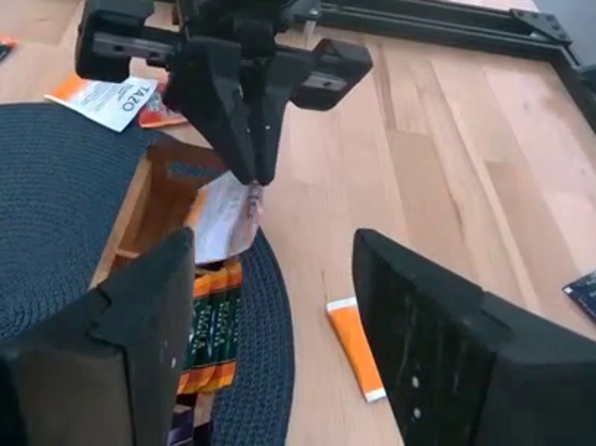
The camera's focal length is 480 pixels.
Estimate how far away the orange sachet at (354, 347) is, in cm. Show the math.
Real size ≈ 6.6 cm
Edge pixels: (339, 301), (371, 401)
Size in the image = √((371 − 339)² + (401 − 301)²) = 105 px
Depth = focal length × real size / size in the image = 480 × 6.6 / 105 = 30.2 cm
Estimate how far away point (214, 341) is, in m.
0.240
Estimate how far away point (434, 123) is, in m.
0.480
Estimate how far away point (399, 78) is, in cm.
52.3
